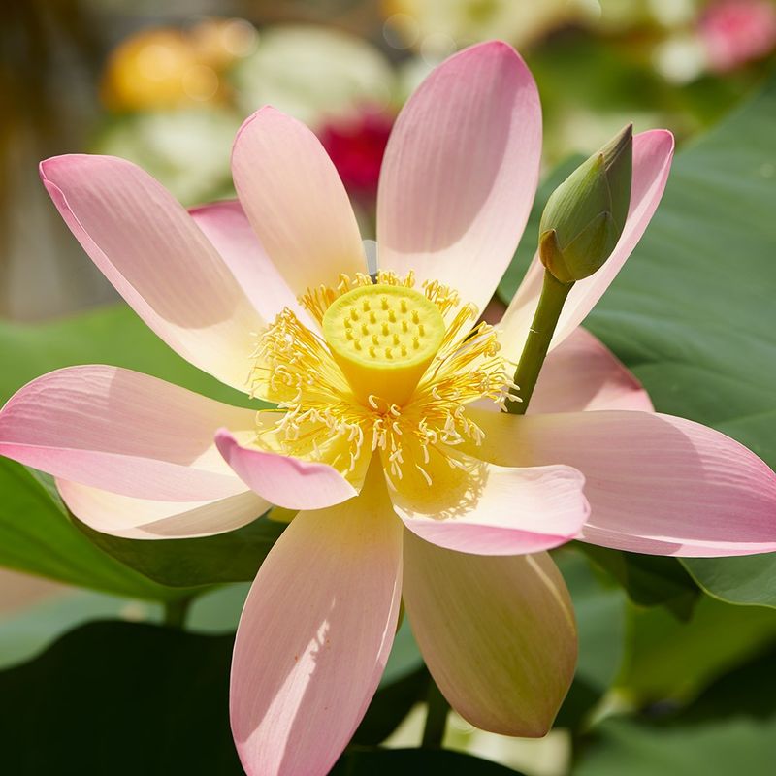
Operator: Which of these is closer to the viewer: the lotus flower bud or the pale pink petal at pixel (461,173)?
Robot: The lotus flower bud sits closer.
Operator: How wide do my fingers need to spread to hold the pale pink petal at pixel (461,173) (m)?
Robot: Around 0.040 meters, I'd say.
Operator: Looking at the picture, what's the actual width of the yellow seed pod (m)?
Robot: Around 0.029 meters across.
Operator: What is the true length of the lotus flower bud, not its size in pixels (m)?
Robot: It comes to about 0.037 meters.
